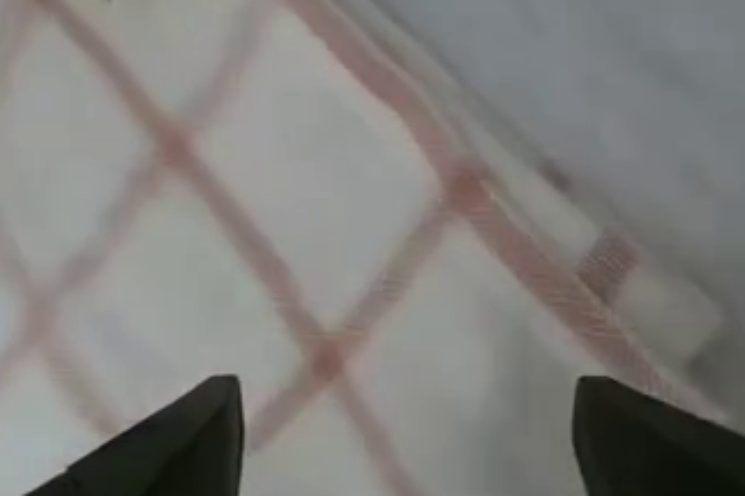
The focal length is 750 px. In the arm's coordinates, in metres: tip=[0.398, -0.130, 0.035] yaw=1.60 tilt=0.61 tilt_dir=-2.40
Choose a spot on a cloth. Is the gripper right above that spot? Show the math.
Cloth: pixel (370, 305)
Where the gripper would land: (482, 408)
Error right in the picture ≈ -0.021 m
Error up in the picture ≈ 0.020 m
Picture right, in the arm's axes = (cos(yaw), sin(yaw)) = (cos(1.60), sin(1.60)) = (-0.029, 1.000)
Picture up, in the arm's axes = (-sin(yaw), cos(yaw)) = (-1.000, -0.029)
Move = error right × picture right + error up × picture up = -0.021 × (-0.029, 1.000) + 0.020 × (-1.000, -0.029) = (-0.019, -0.022) m
Target = tip + move = (0.398, -0.130) + (-0.019, -0.022) = (0.379, -0.152) m
Length of the move = √((-0.019)² + (-0.022)²) = 0.029 m
Lined up (within 0.02 m)? 0.029 ≥ 0.02, so no
